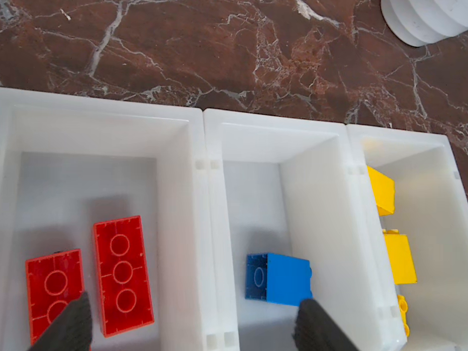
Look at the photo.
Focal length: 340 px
### To centre the small yellow brick at (384, 186) in the photo, should the small yellow brick at (384, 186) be slid right or left, as seen from the camera?
a) right
b) left
b) left

### A gripper sweeps horizontally across the image from the left edge to the right edge. Which does it pass first, the small yellow brick at (384, 186) or the blue lego at (277, 274)?
a) the small yellow brick
b) the blue lego
b) the blue lego

### To drag a selection box from the center of the blue lego at (277, 274) to the center of the small yellow brick at (384, 186) in top-origin pixel coordinates, would the y displacement be positive or negative?
a) positive
b) negative
b) negative

